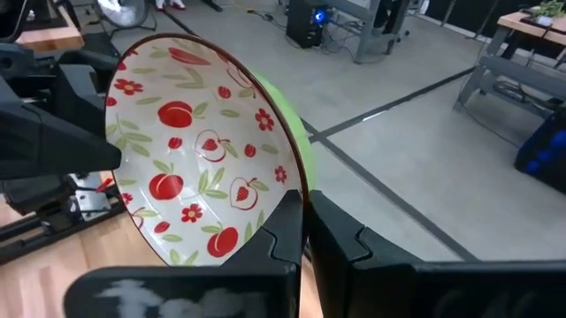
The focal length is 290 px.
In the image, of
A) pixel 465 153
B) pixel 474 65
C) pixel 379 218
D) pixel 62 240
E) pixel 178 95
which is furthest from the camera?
pixel 474 65

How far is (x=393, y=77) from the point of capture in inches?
118.45

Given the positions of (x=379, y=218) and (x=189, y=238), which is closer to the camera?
(x=189, y=238)

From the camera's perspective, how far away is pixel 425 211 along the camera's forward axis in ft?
5.757

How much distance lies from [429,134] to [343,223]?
2.544 m

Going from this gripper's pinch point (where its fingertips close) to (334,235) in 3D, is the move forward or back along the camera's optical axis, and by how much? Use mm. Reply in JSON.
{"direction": "back", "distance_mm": 39}

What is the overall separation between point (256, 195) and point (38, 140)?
0.347 ft

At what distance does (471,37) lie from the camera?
4.035 metres

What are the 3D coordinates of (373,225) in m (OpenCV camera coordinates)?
(0.522, 0.379, 1.650)

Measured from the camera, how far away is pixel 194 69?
0.431 ft

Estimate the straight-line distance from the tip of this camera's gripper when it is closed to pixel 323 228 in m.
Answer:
0.031

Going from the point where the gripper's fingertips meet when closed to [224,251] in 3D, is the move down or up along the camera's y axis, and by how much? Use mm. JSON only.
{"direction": "down", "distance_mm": 30}

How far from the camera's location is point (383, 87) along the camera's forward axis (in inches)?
111.68

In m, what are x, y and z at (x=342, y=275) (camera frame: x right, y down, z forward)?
(0.013, 0.026, 0.064)

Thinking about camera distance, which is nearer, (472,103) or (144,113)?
(144,113)

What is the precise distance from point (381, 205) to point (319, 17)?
7.684 feet

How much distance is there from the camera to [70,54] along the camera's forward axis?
17.8 cm

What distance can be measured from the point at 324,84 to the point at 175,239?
2.796m

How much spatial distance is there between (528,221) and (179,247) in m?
2.263

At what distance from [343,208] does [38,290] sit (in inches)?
60.50

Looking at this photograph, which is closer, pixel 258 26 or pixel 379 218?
pixel 379 218

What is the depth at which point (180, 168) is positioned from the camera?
6.38 inches

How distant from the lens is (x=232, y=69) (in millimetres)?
121

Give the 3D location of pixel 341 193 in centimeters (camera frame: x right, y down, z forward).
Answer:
(37.1, 21.5, 180.6)

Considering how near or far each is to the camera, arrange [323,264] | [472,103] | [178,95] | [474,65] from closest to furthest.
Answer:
[323,264] → [178,95] → [472,103] → [474,65]

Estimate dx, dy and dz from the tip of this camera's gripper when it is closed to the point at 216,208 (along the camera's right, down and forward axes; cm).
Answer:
(-4.7, 0.9, 4.9)

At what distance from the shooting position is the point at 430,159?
211.0 cm
